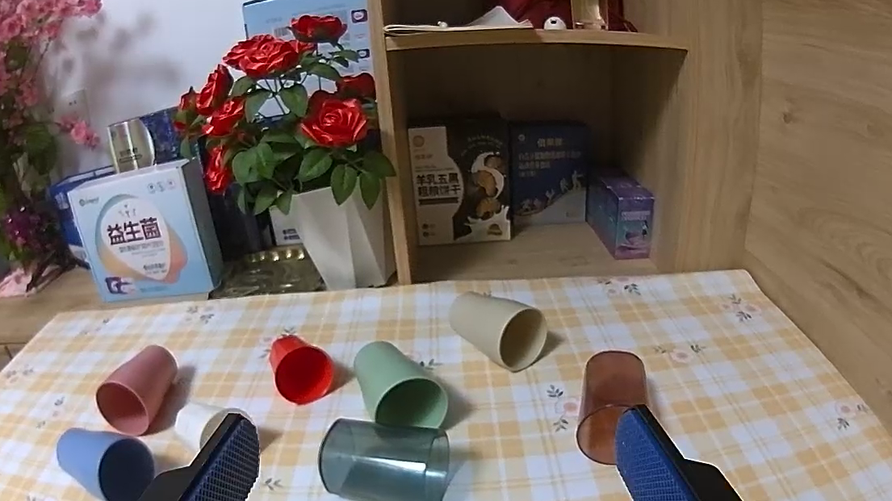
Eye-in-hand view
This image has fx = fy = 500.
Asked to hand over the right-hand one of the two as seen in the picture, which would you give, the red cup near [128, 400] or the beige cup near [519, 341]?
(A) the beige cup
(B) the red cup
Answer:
A
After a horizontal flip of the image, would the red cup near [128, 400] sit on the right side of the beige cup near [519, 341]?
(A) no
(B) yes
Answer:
B
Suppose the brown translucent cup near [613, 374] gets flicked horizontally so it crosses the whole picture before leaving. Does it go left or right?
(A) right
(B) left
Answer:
B
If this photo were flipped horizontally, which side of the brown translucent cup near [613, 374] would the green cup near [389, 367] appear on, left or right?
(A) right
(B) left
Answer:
A
